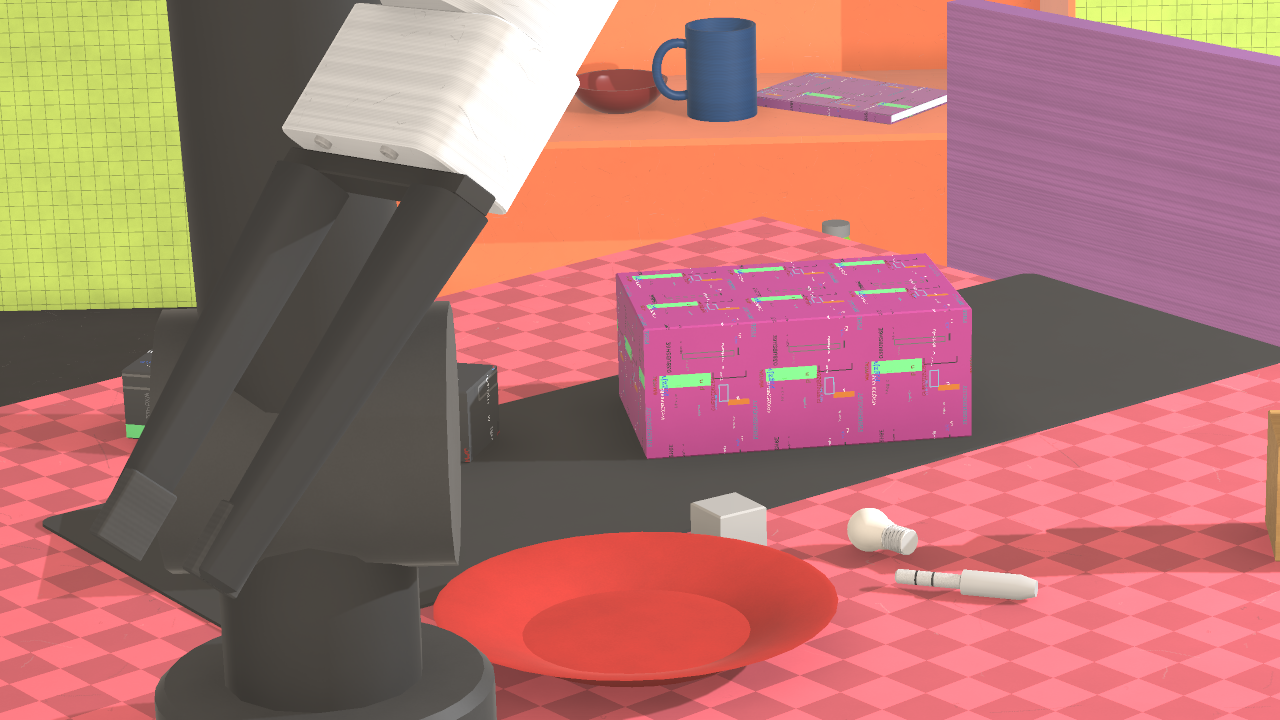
Roughly how far is the box at 793,355 from the bulb at 879,533 in the actual scene?
Answer: 0.16 m
I'd like the distance from the camera to the plug at 974,583.
Answer: 1.49 m
depth from camera for the bulb at 879,533
Answer: 1.54 m
